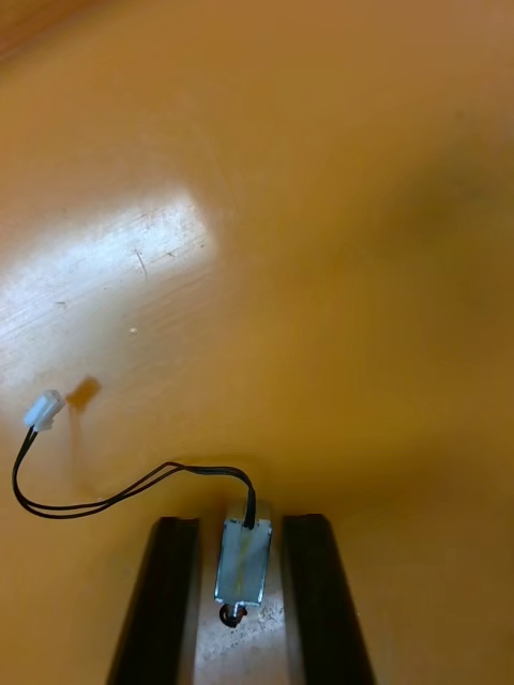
sensor-to-pixel (137, 406) distance (centimetres): 10
lens-to-white plug at (44, 411) distance (centimetres): 9
estimated depth of pixel (369, 206) (centimetres): 9
measured depth of pixel (84, 513) (centimetres): 11
pixel (119, 75) depth estimate (centimetres): 9
pixel (69, 322) camera distance (centimetres): 10
